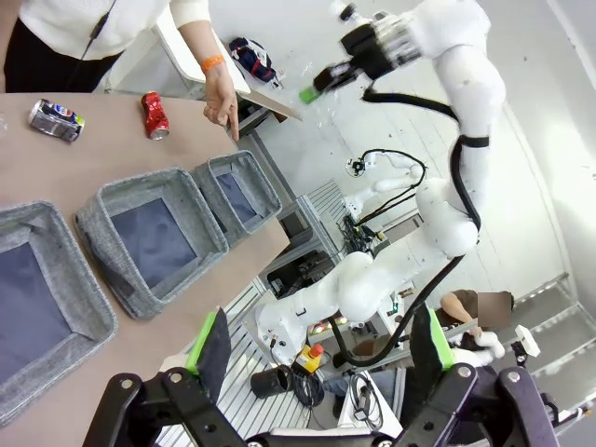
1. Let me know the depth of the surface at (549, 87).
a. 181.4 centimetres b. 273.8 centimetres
a
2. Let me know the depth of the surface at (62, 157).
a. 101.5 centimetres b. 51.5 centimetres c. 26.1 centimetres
b
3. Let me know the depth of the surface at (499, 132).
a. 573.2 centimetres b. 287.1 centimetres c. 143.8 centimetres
b
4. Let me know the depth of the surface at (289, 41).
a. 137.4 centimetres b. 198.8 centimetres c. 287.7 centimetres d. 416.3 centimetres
c
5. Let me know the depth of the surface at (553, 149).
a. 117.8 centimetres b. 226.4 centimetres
b
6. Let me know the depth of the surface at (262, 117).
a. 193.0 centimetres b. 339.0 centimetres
b
